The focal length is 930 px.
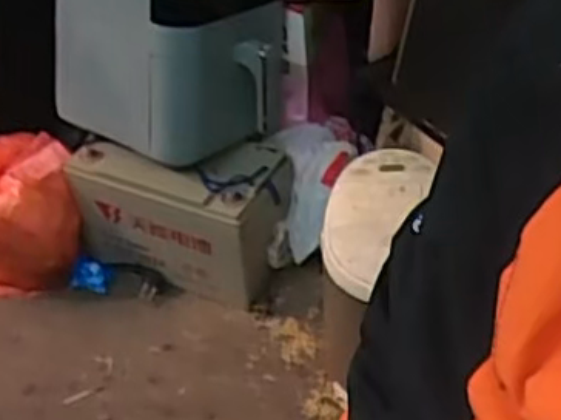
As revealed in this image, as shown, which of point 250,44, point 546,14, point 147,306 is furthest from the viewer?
point 147,306

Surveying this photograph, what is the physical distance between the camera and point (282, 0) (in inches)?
61.94

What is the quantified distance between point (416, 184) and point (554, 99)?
105.9 centimetres

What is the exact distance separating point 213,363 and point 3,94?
0.593m

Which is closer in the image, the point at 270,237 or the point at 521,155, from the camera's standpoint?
the point at 521,155

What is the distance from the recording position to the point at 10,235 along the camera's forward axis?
4.964 ft

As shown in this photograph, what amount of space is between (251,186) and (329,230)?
0.252 metres

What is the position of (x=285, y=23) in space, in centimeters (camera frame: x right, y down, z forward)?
(0.9, -31.6, 157.9)

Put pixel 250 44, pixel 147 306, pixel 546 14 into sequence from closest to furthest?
pixel 546 14 → pixel 250 44 → pixel 147 306

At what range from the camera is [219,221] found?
1.452 meters

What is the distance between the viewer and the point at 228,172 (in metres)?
1.481

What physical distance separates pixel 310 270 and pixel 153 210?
0.289 meters

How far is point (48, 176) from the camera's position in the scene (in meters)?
1.548

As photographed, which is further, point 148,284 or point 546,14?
point 148,284

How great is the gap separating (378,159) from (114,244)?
519 millimetres

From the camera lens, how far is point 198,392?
4.770ft

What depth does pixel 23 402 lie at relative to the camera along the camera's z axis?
1.451 m

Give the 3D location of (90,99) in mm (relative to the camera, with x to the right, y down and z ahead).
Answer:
(-303, -176, 1494)

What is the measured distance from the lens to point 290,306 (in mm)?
1607

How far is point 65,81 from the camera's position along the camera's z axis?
149.3 cm

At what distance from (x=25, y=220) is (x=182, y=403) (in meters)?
0.406

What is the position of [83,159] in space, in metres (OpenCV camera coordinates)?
(-0.325, -0.083, 1.553)
